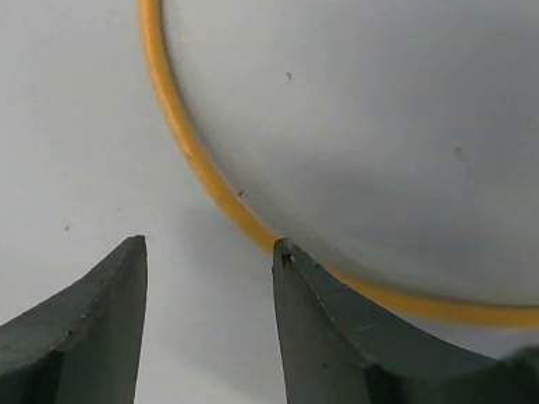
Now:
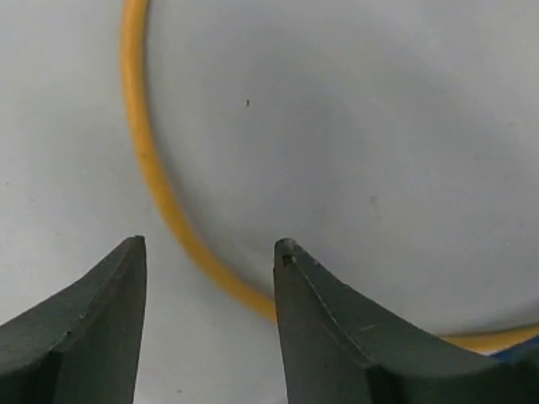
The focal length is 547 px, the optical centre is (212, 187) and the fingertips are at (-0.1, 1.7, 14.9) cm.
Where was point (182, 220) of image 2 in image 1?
[242, 210]
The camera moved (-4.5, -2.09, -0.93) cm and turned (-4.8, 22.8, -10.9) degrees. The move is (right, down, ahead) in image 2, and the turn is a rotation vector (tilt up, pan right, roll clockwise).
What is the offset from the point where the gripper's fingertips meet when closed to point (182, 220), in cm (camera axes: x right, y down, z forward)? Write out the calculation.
Same point in image 1: (242, 210)
Lens distortion: small
With the camera's turn undone = (242, 210) rotated by (4.8, -22.8, 10.9) degrees = (17, 148)
Disparity in x = 17 - 182 = -165 px
Pixels from centre = 17 - 212 = -195 px
Depth = (focal length * move right - pixels from centre * move ahead) / disparity = (547 * (-4.5) - (-195) * (-0.93)) / (-165) = (-2461.5 - 181.35) / (-165) = -2642.85 / (-165) = 16.0 cm
Right of the camera = (x - centre x) * depth / focal length = (182 - 212) * 16.0 / 547 = -0.9 cm
Down from the camera = (y - centre y) * depth / focal length = (220 - 187) * 16.0 / 547 = 1.0 cm
From the fingertips = (right, down, depth) - fingertips = (-0.9, 1.0, 16.0) - (-0.1, 1.7, 14.9) = (-0.8, -0.7, 1.1) cm
Is that point where the fingertips would close? maybe
